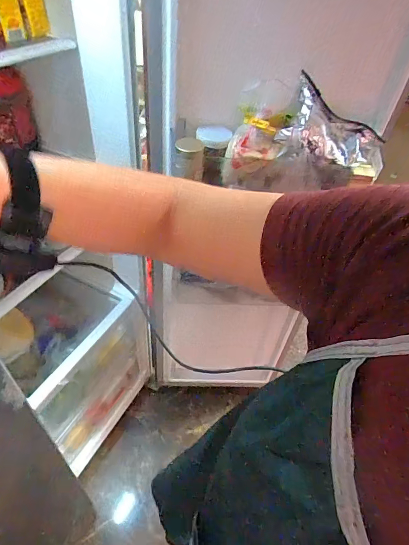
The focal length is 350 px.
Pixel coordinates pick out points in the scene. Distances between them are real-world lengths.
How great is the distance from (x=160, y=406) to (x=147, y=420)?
0.261 feet

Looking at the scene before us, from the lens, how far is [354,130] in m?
0.705

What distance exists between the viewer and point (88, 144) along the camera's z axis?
85.2 centimetres

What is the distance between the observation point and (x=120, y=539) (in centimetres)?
115.5

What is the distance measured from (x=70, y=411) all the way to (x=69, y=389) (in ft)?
0.314

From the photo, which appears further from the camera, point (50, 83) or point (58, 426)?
point (58, 426)

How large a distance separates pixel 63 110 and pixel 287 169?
0.514 meters

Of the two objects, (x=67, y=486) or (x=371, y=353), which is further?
(x=67, y=486)

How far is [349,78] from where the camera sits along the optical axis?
0.694 metres

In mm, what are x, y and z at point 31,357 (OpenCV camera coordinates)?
(-515, 252, 1028)

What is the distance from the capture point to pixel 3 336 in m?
0.930

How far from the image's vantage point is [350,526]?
18.9cm

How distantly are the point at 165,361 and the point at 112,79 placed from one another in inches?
37.96

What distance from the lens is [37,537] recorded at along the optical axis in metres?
1.101

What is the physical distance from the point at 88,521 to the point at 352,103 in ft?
4.788

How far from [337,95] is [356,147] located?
13.2 centimetres

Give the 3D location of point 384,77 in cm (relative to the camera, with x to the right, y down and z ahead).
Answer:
(37.4, -40.5, 71.6)

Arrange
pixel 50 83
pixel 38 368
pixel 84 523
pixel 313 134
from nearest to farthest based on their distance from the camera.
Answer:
1. pixel 313 134
2. pixel 50 83
3. pixel 38 368
4. pixel 84 523

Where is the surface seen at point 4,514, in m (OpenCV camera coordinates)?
(-0.632, 0.765, 1.092)

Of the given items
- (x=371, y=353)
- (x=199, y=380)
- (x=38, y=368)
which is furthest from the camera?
(x=199, y=380)

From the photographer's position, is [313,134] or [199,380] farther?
[199,380]

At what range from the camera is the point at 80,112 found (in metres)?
0.787

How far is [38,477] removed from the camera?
117.4 centimetres
